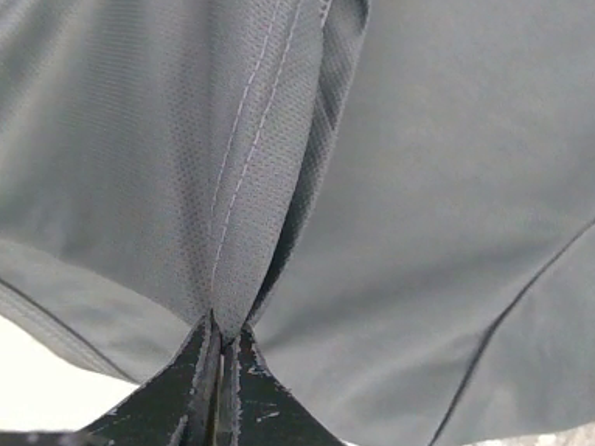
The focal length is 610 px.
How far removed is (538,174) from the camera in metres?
0.24

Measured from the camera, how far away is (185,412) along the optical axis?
85 mm

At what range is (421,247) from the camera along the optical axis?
0.24m

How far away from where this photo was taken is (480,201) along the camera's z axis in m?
0.24

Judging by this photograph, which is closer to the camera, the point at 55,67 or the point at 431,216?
the point at 55,67

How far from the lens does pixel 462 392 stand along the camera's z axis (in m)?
0.27

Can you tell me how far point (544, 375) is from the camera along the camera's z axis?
0.897 ft

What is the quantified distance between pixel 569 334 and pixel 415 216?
0.307 feet

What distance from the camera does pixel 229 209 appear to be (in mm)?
139

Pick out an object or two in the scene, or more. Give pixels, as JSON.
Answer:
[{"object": "cloth", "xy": [224, 118]}]

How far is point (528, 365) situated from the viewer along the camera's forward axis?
270 millimetres

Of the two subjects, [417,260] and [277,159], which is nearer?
[277,159]

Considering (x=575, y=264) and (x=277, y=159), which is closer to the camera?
(x=277, y=159)

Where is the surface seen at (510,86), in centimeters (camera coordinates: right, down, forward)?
(7.7, -5.0, 23.1)

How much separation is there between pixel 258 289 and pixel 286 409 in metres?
0.06

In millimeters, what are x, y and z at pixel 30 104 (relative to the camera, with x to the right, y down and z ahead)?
(-90, -40, 201)

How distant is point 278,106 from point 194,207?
0.07 meters

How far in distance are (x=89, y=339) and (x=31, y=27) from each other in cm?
11.4
